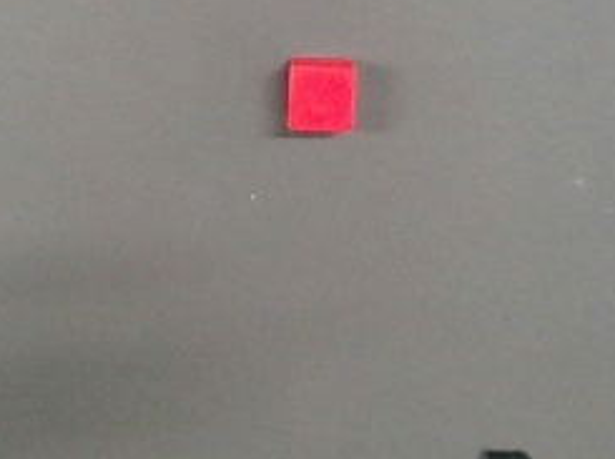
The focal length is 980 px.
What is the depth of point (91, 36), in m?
0.562
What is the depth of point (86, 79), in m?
0.567
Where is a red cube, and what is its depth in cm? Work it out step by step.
Position in the image: (322, 84)
Edges: (321, 58), (321, 131)
Apparent span = 131 − 58 = 73 px
Physical span ≈ 4.0 cm
Depth = focal length × physical span / apparent span = 980 × 4.0 / 73 = 53.7 cm
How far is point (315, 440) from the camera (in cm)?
60.2
